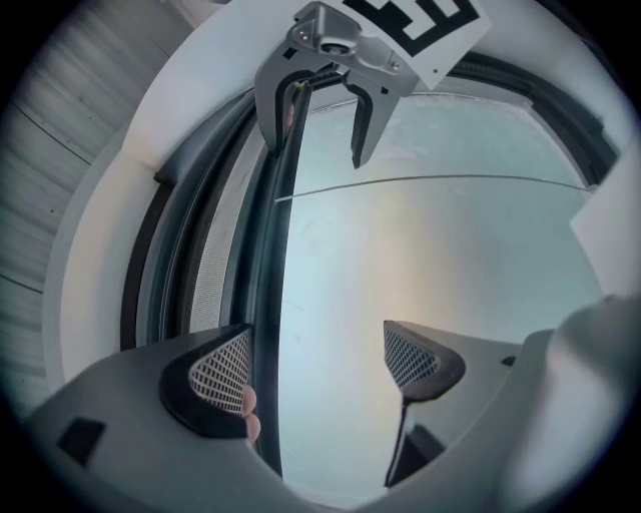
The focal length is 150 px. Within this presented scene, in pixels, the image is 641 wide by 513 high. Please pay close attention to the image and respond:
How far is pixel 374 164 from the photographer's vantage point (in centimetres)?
19.2

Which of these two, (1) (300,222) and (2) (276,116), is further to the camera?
(1) (300,222)

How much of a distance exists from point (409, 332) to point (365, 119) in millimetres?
166

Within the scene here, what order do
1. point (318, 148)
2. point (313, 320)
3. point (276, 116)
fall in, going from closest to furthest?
1. point (276, 116)
2. point (313, 320)
3. point (318, 148)

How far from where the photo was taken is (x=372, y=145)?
12.9 cm

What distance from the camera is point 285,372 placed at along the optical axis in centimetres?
14.7

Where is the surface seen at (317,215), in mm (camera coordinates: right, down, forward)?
(-2, -50, 191)

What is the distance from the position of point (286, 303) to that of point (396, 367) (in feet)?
0.430

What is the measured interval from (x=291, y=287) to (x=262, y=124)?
6.66 inches

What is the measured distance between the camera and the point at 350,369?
0.438ft

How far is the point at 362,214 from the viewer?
17.8 centimetres

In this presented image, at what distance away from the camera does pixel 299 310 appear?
16.3 centimetres

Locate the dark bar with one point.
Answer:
(268,291)

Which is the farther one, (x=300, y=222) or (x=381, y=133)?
(x=300, y=222)

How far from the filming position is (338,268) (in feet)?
0.551

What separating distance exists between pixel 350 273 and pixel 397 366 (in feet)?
0.347

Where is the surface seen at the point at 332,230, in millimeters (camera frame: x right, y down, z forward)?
(15, -28, 181)

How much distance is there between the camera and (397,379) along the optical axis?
0.064 meters
